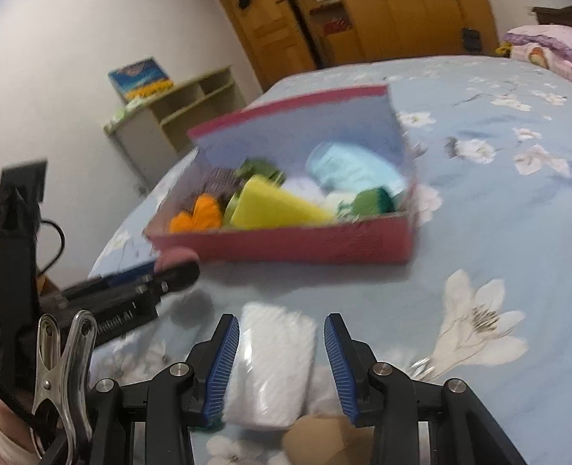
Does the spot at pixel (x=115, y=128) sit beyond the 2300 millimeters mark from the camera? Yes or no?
no

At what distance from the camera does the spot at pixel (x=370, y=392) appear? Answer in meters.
The camera is 0.066 meters from the spot at pixel (x=370, y=392).

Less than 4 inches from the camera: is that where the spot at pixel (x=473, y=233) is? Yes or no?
no

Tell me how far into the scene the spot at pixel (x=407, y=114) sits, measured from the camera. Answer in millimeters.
I'd estimate 359 millimeters.

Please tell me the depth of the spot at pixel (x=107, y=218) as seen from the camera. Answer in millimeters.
Roughly 1268 millimeters from the viewpoint.

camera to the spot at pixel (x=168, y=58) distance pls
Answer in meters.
The depth is 1.682 meters.

